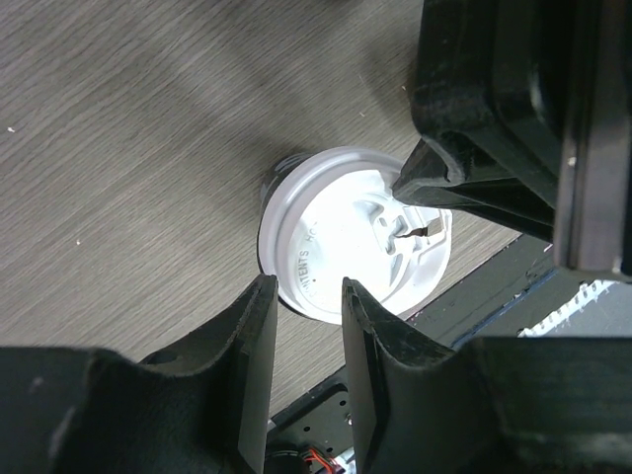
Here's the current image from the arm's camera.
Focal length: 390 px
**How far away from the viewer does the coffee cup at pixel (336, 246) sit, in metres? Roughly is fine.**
0.17

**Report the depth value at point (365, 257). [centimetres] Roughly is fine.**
18

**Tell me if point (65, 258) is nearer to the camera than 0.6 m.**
Yep.

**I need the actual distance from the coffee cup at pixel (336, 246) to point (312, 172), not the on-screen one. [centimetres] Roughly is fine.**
3

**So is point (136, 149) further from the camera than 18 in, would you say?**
Nope.

